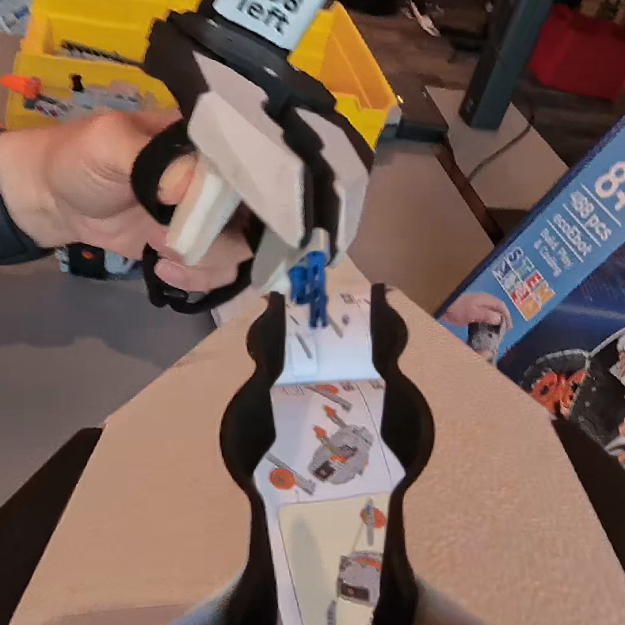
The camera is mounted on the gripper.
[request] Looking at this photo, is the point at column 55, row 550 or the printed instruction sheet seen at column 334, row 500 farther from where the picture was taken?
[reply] the printed instruction sheet seen at column 334, row 500
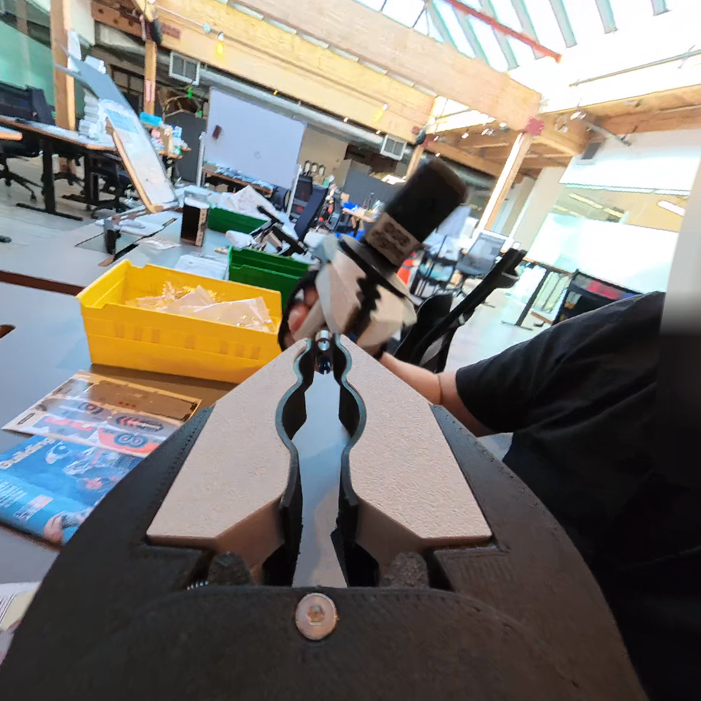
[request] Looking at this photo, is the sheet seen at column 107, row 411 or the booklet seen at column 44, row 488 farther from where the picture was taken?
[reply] the sheet
